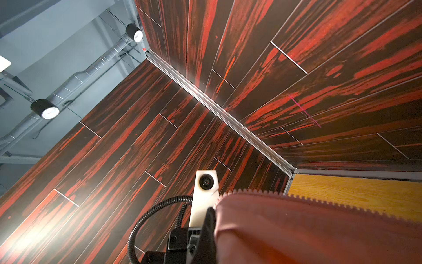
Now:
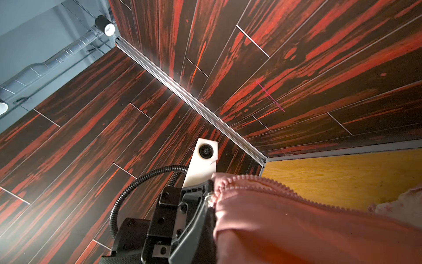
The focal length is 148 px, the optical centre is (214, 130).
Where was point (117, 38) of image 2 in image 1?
[146, 51]
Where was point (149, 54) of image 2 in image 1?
[176, 66]
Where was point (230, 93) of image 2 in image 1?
[258, 105]
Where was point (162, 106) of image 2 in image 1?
[188, 115]
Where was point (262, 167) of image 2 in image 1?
[290, 178]
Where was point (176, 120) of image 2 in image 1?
[201, 129]
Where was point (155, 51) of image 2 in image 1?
[182, 63]
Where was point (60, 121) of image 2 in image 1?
[101, 132]
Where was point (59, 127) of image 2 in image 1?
[100, 138]
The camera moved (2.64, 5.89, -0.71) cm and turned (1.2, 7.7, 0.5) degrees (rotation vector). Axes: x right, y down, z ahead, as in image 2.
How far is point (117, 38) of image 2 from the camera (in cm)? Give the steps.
In image 1: (146, 51)
Lens distortion: small, but non-square pixels can throw off triangulation
Depth ≈ 70.5 cm
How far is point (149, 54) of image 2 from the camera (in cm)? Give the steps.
In image 1: (176, 66)
Lens distortion: small, but non-square pixels can throw off triangulation
Depth ≈ 68.8 cm
